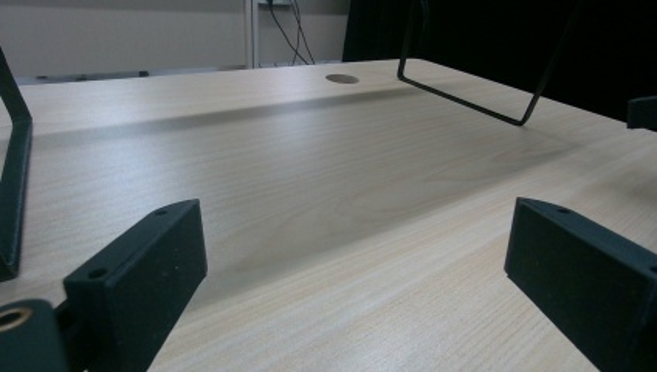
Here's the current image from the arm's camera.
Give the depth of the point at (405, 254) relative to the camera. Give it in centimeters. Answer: Estimated at 17.2 cm.
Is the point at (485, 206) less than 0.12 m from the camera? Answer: no
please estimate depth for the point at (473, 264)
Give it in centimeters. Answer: It's 17.1 cm away.
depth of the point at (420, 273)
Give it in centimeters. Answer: 16.3 cm.
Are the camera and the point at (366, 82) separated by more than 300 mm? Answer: yes
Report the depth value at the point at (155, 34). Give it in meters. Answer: 1.315 m.
